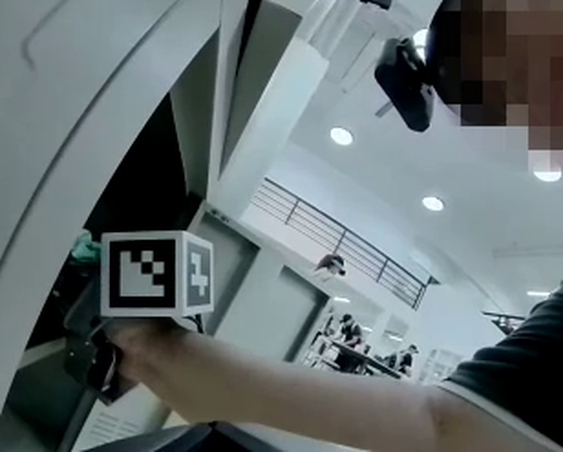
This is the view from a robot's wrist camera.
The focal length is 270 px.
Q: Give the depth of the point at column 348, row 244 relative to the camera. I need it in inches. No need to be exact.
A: 283
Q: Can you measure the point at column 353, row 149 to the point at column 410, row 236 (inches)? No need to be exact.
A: 111
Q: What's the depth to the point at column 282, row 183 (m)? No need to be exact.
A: 7.02
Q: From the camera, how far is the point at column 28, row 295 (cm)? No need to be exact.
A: 6
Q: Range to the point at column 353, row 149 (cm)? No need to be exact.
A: 681
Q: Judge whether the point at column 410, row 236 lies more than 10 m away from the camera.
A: nope
